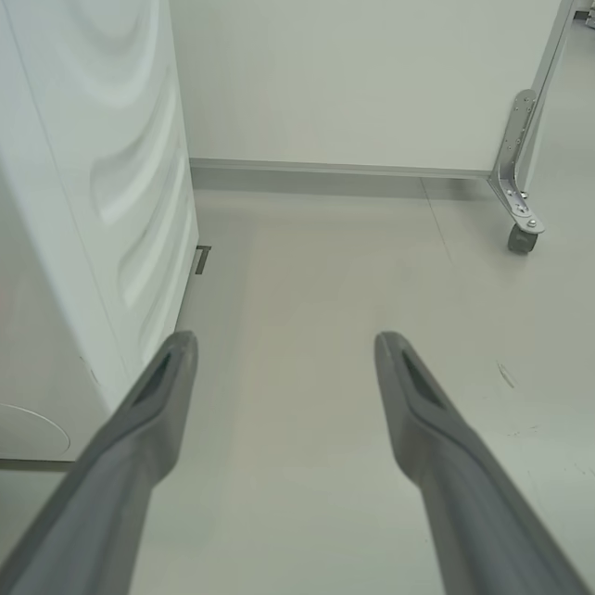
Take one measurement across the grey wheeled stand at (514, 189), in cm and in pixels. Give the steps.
Physical size ≈ 25.6 cm
Edges: (511, 111), (518, 253)
Apparent size = √((518 - 511)² + (253 - 111)²) = 142 px
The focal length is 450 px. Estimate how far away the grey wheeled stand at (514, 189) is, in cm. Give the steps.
Distance from the camera = focal length × physical size / apparent size = 450 × 25.6 / 142 = 81.1 cm
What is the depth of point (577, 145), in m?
1.201
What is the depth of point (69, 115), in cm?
33.1
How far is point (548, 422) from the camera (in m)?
0.560
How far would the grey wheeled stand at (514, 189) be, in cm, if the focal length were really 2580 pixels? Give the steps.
Distance from the camera = focal length × physical size / apparent size = 2580 × 25.6 / 142 = 465.1 cm
